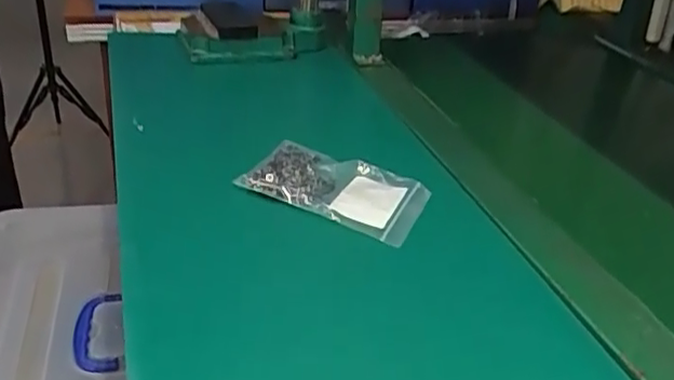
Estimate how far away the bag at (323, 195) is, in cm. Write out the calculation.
Opposite edges: (263, 159), (418, 219)
Real size ≈ 14.6 cm
Size in pixels = √((418 - 263)² + (219 - 159)²) = 166 px
Focal length ≈ 650 px
Depth = focal length × real size / size in pixels = 650 × 14.6 / 166 = 57.2 cm
